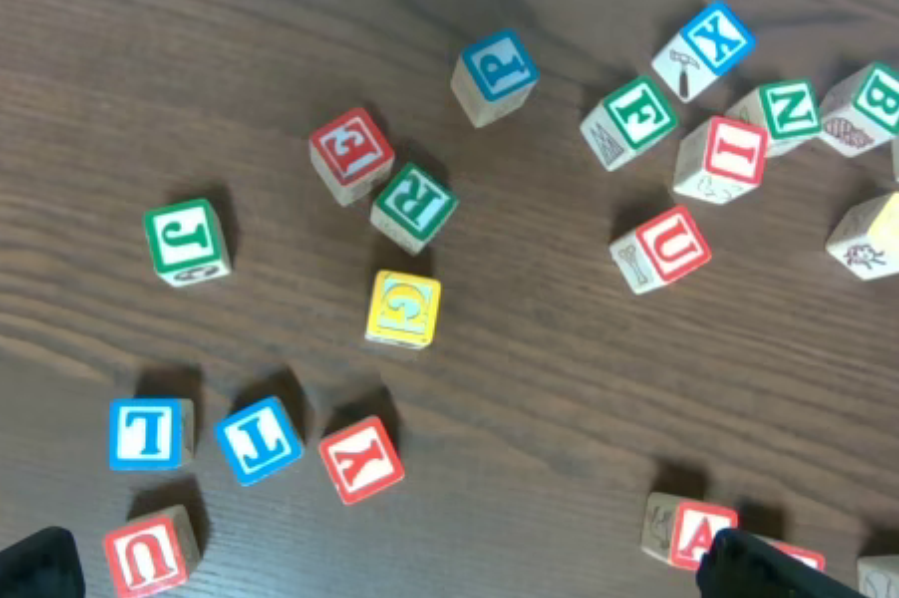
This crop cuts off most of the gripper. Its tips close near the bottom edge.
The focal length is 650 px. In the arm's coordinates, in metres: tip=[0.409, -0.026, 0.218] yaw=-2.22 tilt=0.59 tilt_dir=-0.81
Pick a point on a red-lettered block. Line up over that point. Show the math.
Red-lettered block: pixel (361, 457)
Where the gripper would land: (338, 469)
Error right in the image: about 0.011 m
Error up in the image: about 0.006 m
Image right, in the arm's axes = (cos(yaw), sin(yaw)) = (cos(-2.22), sin(-2.22)) = (-0.605, -0.797)
Image up, in the arm's axes = (-sin(yaw), cos(yaw)) = (0.797, -0.605)
Move = error right * image right + error up * image up = 0.011 * (-0.605, -0.797) + 0.006 * (0.797, -0.605) = (-0.002, -0.012) m
Goal = tip + move = (0.409, -0.026) + (-0.002, -0.012) = (0.407, -0.038) m
Length of the move = sqrt((-0.002)^2 + (-0.012)^2) = 0.012 m
Lined up already (within 0.02 m)? 0.012 < 0.02, so yes
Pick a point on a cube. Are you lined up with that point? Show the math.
Cube: pixel (630, 120)
Where the gripper would land: (338, 469)
Error right in the image: about 0.138 m
Error up in the image: about 0.166 m
Image right, in the arm's axes = (cos(yaw), sin(yaw)) = (cos(-2.22), sin(-2.22)) = (-0.605, -0.797)
Image up, in the arm's axes = (-sin(yaw), cos(yaw)) = (0.797, -0.605)
Move = error right * image right + error up * image up = 0.138 * (-0.605, -0.797) + 0.166 * (0.797, -0.605) = (0.049, -0.210) m
Goal = tip + move = (0.409, -0.026) + (0.049, -0.210) = (0.458, -0.236) m
Length of the move = sqrt(0.049^2 + (-0.210)^2) = 0.216 m
Lined up (within 0.02 m)? 0.216 >= 0.02, so no
